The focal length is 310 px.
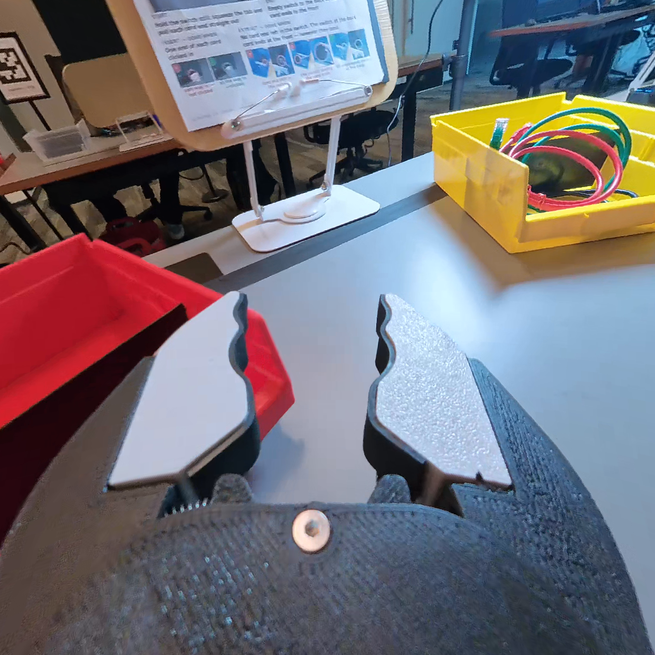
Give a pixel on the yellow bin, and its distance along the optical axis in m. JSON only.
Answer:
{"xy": [477, 170], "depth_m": 0.399}

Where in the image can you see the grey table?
(465, 347)

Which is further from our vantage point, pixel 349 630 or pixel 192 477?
pixel 192 477

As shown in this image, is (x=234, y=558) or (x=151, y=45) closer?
(x=234, y=558)

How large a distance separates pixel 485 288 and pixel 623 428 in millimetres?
165

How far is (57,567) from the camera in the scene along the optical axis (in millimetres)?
48

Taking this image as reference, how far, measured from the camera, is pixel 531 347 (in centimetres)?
28.0

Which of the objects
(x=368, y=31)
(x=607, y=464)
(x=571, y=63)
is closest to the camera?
(x=607, y=464)

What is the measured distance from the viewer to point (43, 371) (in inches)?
12.63

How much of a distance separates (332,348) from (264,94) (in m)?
0.325

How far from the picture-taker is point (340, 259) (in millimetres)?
419

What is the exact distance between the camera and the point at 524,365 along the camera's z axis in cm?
26.7

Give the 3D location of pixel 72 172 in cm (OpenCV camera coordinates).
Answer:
(-99.9, -60.9, 114.5)

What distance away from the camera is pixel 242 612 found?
0.043 metres

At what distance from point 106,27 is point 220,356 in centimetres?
162.7

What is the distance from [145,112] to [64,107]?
462.0 centimetres

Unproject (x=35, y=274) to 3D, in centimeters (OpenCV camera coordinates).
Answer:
(-29.4, -5.4, 29.7)

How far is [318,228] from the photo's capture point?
0.482 meters

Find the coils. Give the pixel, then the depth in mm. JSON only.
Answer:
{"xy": [569, 146], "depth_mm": 421}

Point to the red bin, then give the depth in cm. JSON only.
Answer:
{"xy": [42, 327], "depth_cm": 31.6}

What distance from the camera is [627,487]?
7.80 inches
